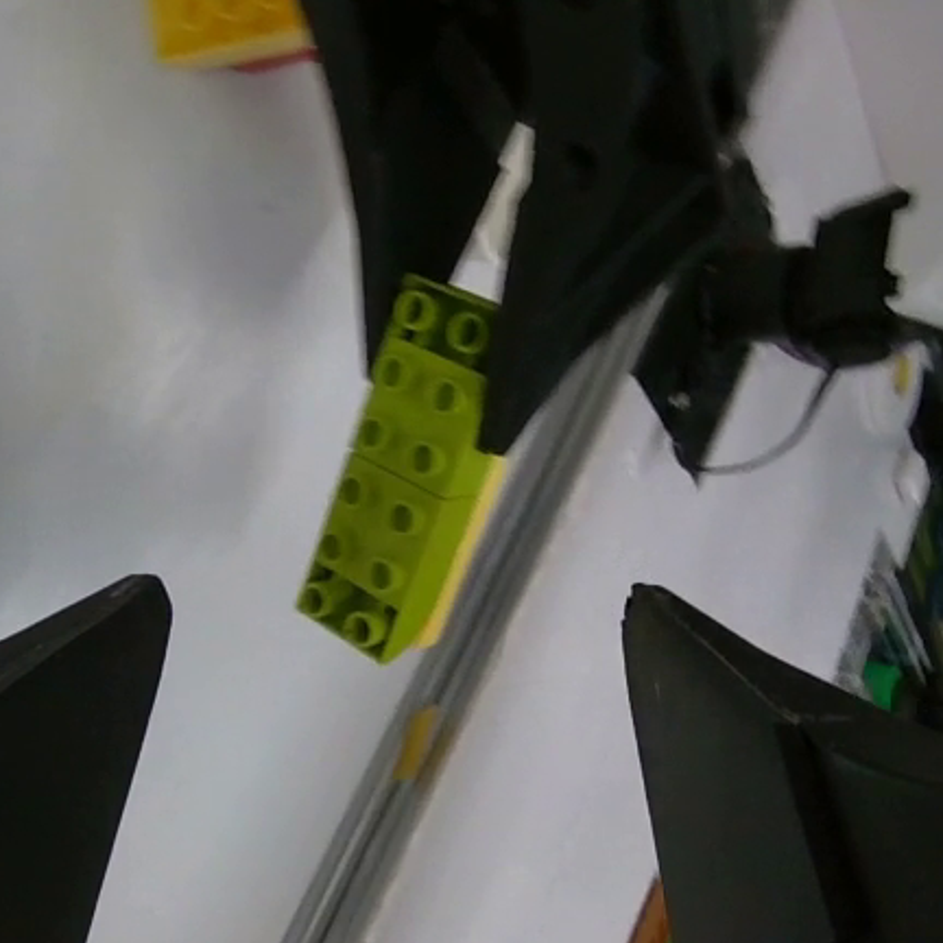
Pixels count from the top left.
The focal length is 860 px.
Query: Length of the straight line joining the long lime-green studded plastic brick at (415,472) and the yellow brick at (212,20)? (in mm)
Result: 185
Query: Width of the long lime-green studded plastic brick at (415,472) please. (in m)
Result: 0.033
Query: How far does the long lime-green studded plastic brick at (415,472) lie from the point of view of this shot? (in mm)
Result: 212
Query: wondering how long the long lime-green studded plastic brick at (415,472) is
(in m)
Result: 0.094
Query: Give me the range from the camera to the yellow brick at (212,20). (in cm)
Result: 28.6
